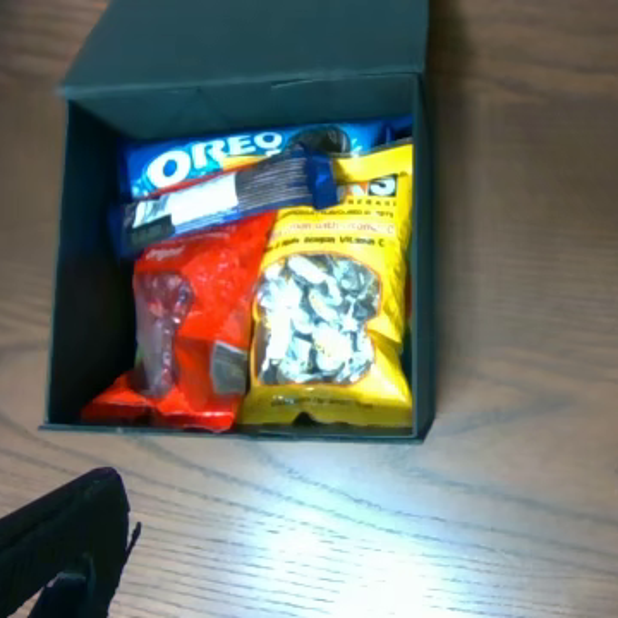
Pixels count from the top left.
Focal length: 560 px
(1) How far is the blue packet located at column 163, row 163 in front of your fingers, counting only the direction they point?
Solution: 26.3 cm.
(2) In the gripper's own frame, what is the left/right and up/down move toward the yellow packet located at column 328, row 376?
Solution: Left: 3.4 cm, down: 8.8 cm.
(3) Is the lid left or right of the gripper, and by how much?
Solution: Left: 12.5 cm.
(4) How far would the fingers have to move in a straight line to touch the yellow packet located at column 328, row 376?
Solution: 20.8 cm.
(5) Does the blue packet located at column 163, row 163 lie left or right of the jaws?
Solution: Left.
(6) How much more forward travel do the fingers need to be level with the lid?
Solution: 26.2 cm.
